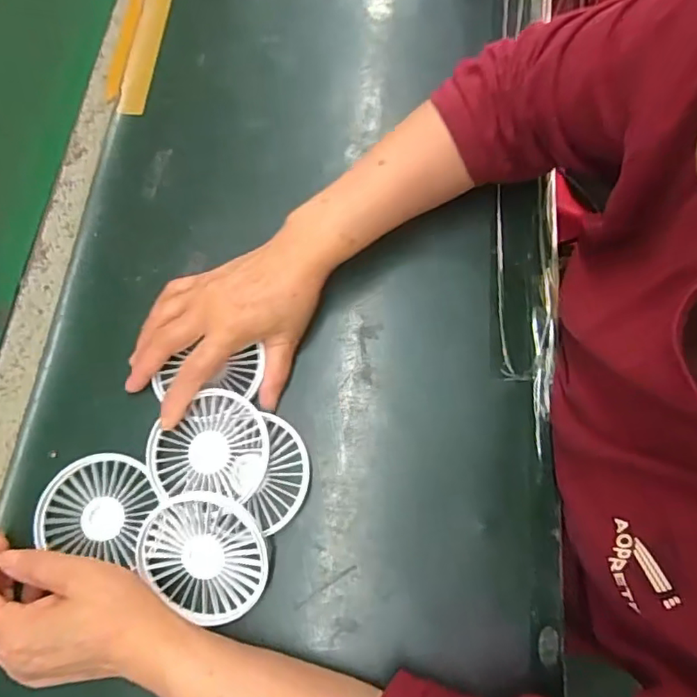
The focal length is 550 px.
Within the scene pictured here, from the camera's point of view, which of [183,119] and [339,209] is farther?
[183,119]

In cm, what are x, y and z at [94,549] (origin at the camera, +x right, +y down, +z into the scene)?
(-17.8, 14.1, 38.1)

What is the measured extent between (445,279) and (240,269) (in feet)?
0.54

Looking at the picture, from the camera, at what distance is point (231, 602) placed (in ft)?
1.20

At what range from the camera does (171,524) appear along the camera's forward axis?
1.219 feet

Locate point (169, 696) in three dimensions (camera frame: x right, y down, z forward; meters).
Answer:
(-0.106, 0.206, 0.323)

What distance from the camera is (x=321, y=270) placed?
0.40 metres

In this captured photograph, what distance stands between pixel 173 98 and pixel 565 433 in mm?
445

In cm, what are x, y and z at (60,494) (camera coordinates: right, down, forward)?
(-20.7, 10.4, 39.1)

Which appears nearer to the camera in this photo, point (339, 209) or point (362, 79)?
point (339, 209)

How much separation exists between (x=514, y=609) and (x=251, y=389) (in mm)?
233

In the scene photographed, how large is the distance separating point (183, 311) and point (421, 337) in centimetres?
18.3

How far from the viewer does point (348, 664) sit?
1.157 feet

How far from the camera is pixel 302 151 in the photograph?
0.50m

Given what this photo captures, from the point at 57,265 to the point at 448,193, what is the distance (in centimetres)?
32.7

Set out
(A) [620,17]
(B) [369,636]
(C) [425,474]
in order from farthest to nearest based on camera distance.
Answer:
(C) [425,474] > (B) [369,636] > (A) [620,17]

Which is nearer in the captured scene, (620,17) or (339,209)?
(620,17)

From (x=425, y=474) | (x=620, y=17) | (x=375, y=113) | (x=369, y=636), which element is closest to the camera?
(x=620, y=17)

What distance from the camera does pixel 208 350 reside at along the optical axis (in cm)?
37.9

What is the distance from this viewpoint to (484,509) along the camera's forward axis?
384mm

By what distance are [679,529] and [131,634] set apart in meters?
0.30

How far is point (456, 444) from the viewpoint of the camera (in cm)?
40.4

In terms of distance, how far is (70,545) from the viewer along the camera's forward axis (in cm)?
38.0
